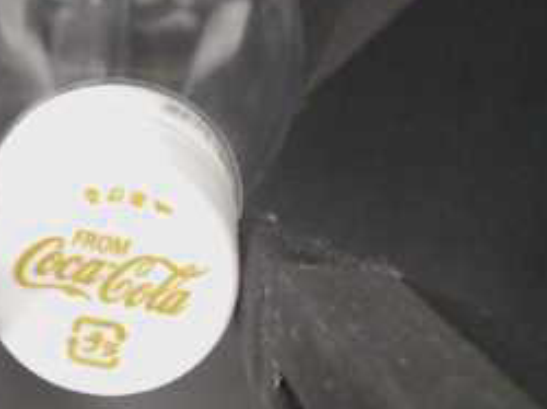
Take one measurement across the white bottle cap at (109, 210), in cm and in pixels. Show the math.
True size: about 3.7 cm
Opposite edges: (104, 394), (113, 82)
Apparent size = sqrt((113 - 104)^2 + (394 - 82)^2) = 312 px
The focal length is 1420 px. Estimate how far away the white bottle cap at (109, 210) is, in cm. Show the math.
Depth = focal length * true size / apparent size = 1420 * 3.7 / 312 = 16.8 cm
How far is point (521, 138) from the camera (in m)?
0.368
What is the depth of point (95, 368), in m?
0.164
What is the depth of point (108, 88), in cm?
17.1
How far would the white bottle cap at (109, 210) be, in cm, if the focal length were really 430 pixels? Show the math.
Depth = focal length * true size / apparent size = 430 * 3.7 / 312 = 5.1 cm
